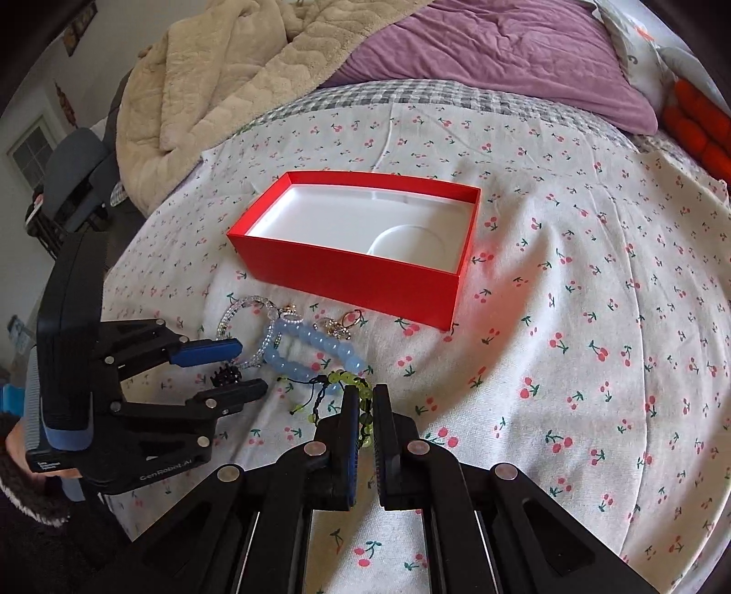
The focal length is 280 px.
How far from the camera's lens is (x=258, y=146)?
1.283 feet

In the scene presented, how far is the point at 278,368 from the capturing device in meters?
0.197

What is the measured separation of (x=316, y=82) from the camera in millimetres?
438

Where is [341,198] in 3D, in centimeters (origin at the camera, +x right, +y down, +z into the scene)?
(-2.2, -10.7, 22.9)

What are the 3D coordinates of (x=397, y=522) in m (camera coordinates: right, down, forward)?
(0.016, 0.106, 0.121)

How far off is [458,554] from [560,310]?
0.191 m

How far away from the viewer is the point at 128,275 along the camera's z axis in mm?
337

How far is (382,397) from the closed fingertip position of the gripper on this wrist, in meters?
0.020

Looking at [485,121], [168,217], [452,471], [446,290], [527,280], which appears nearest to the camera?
[452,471]

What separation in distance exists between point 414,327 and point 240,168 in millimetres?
374

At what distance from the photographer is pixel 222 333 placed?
0.726ft

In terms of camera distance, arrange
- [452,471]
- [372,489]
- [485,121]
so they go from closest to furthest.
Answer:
[452,471] → [372,489] → [485,121]

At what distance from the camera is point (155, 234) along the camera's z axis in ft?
1.242

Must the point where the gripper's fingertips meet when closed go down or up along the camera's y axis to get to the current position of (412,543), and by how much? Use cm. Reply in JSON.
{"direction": "down", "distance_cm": 8.3}

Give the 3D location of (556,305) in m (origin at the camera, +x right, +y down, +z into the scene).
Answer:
(0.141, -0.012, 0.175)

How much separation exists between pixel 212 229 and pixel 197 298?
4.36 inches

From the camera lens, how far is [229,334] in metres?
0.221

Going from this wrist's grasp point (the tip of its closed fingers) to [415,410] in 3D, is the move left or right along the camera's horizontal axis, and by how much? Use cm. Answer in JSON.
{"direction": "right", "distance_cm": 2.9}

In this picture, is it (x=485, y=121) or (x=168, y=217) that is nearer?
(x=485, y=121)

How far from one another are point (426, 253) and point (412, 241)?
0.61 inches

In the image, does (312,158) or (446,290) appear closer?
(446,290)

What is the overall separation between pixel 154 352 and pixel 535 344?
261 mm

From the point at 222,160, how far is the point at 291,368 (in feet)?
1.549

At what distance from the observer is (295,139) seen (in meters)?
0.364

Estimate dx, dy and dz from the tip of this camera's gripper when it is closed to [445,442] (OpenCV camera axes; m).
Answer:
(0.042, 0.030, 0.011)

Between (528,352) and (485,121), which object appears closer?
(528,352)

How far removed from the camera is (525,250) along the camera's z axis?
202mm
